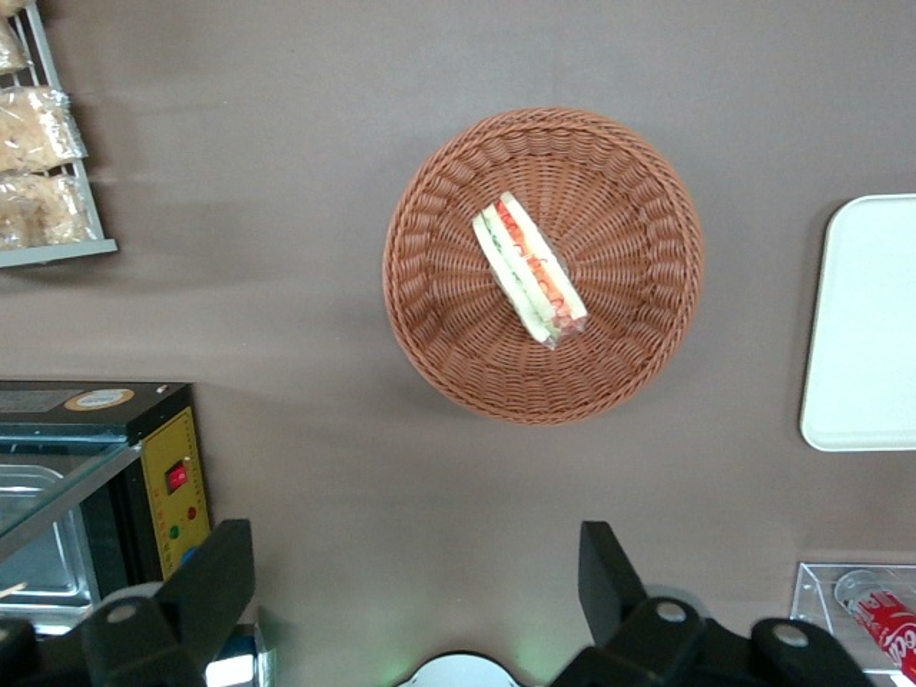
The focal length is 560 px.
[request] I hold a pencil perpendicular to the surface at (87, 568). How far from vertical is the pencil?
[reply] 2°
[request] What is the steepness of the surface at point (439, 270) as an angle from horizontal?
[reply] 3°
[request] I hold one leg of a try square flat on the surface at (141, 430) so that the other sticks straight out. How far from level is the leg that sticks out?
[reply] 2°
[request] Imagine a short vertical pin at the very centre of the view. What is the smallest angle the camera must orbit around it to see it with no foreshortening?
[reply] 74°
